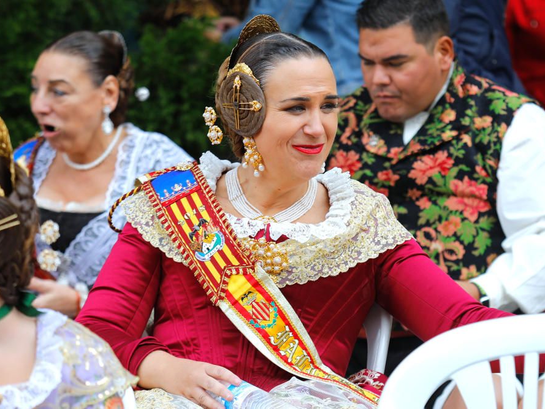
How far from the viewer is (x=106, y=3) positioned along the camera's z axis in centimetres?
1093

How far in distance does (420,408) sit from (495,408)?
0.73 feet

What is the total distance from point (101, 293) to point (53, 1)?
5394 millimetres

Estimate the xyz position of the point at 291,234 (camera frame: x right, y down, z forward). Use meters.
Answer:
(0.06, 0.09, 5.36)

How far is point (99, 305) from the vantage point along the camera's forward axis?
5.36 metres

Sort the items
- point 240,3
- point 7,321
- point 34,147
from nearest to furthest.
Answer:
point 7,321, point 34,147, point 240,3

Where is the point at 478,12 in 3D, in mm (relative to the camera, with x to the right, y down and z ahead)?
(1122, -1045, 9444)

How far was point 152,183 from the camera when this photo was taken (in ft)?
18.4

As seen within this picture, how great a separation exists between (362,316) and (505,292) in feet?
4.24

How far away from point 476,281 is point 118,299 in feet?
6.18

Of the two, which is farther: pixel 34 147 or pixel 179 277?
pixel 34 147

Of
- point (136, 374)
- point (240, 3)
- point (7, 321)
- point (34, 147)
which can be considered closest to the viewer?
point (7, 321)

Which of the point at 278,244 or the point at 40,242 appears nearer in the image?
the point at 278,244

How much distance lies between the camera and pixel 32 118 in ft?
33.7

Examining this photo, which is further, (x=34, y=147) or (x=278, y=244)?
(x=34, y=147)

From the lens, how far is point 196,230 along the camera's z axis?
5.42 m

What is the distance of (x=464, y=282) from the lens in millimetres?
6745

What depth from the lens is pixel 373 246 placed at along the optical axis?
17.8 feet

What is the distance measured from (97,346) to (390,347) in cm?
301

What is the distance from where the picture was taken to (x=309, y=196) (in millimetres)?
5719

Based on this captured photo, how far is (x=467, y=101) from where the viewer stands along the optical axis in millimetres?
7398

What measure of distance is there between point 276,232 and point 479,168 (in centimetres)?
196

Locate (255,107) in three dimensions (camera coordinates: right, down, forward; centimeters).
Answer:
(-5, -30, 533)
